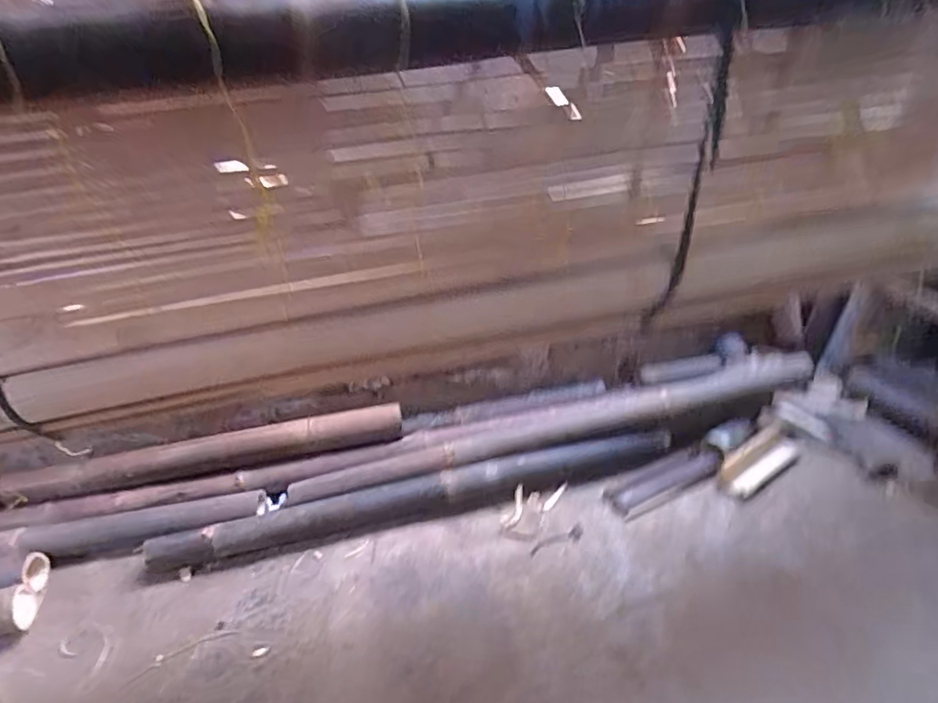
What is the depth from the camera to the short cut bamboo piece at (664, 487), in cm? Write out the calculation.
Edge pixels: (613, 510), (721, 456)
Physical span across the view ≈ 25.7 cm
Span in the image = √((721 - 613)² + (510 - 456)²) = 121 px
Focal length ≈ 560 px
Depth = focal length × physical span / span in the image = 560 × 25.7 / 121 = 118.9 cm
